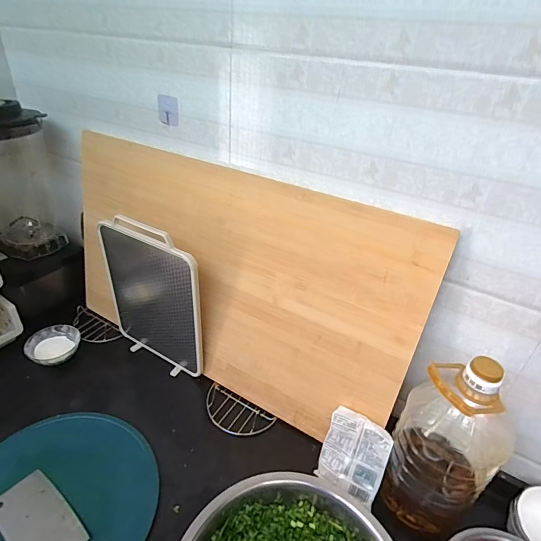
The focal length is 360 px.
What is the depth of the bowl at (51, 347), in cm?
91.7
